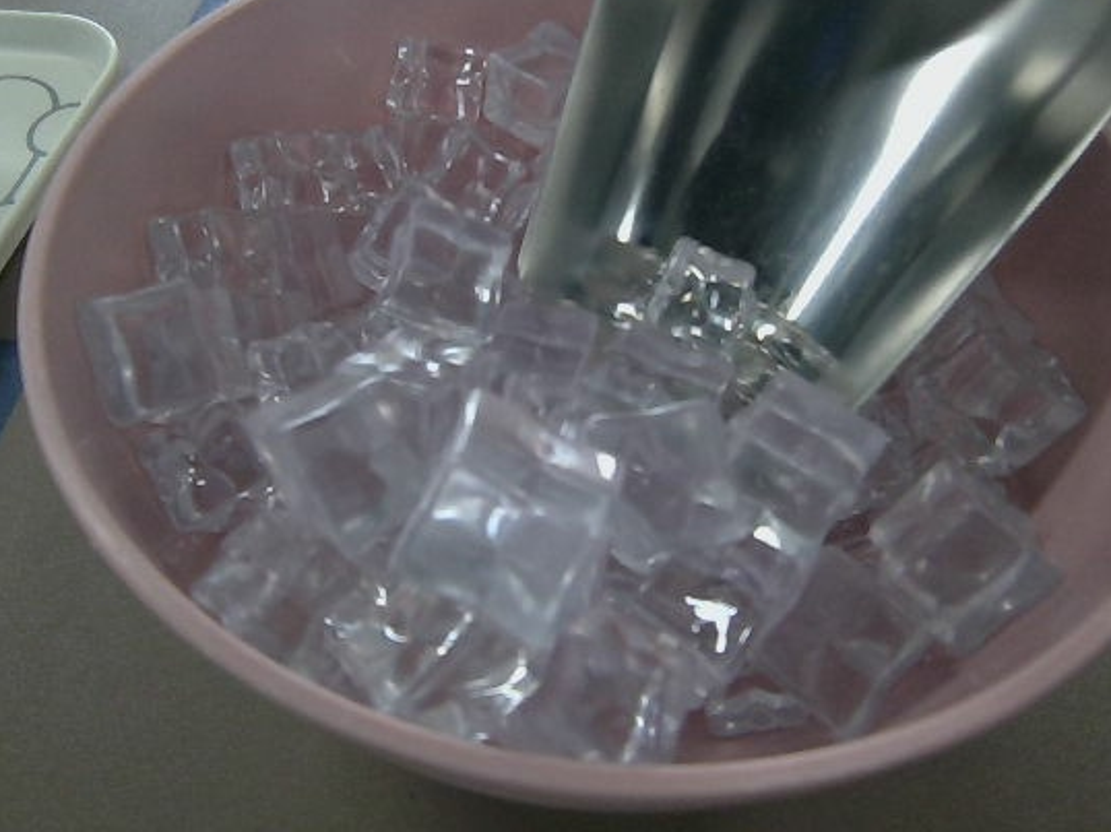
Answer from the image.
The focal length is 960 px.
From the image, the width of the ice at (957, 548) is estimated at 2.8 cm.
